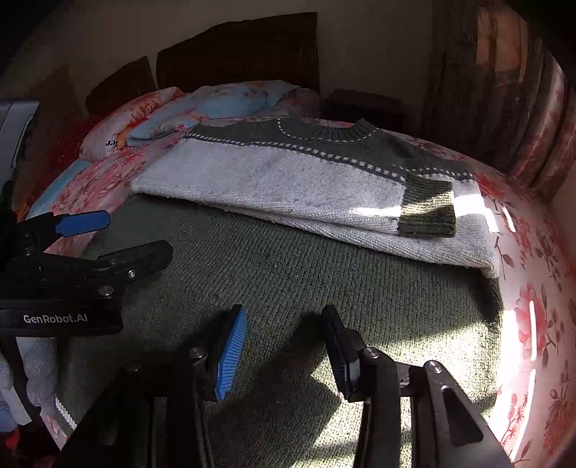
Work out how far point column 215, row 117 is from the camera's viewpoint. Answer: 28.5 in.
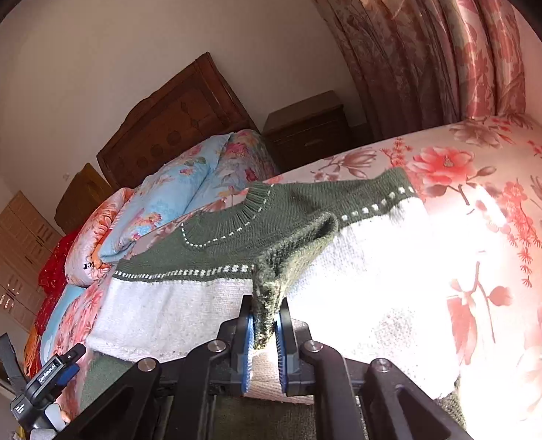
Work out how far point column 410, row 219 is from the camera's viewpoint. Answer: 5.3 in.
